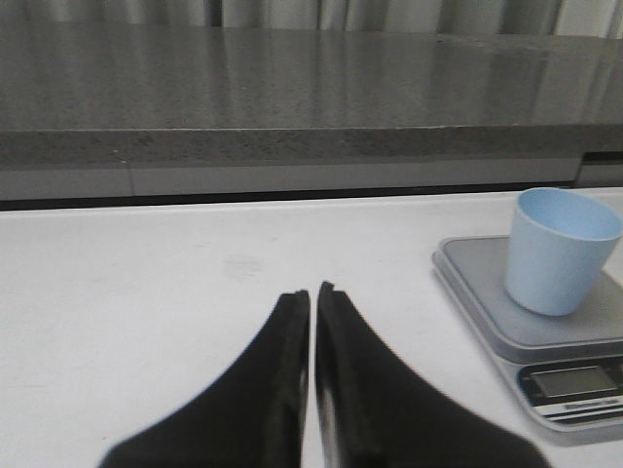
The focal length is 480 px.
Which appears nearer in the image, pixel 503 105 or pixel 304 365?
pixel 304 365

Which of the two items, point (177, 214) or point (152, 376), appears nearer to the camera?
point (152, 376)

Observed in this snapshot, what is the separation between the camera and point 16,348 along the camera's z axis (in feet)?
1.236

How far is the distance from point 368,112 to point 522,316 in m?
0.329

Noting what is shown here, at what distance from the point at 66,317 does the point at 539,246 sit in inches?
15.13

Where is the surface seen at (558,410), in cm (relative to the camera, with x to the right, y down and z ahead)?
(16.7, 13.5, 32.7)

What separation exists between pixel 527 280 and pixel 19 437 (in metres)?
0.374

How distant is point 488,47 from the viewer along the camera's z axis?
3.430 feet

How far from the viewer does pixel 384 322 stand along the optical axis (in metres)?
0.421

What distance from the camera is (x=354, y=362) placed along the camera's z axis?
0.083 m

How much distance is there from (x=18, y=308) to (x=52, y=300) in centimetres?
2.6

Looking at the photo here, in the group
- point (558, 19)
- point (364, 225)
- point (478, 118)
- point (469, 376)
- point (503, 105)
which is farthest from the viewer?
point (558, 19)

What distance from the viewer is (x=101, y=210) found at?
564mm

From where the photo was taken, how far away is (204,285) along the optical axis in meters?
0.455

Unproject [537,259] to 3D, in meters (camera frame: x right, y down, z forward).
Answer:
(0.167, 0.035, 0.356)

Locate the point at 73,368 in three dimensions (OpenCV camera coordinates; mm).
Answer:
(-180, 117, 364)

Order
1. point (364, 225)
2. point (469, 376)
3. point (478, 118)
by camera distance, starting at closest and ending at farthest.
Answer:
point (469, 376) < point (364, 225) < point (478, 118)

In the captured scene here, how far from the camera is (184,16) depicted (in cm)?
108.0

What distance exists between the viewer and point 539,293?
0.371 m

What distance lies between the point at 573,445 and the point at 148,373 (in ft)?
0.999

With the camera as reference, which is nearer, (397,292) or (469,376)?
(469,376)

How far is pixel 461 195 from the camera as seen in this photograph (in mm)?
637

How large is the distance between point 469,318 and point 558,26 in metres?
1.111
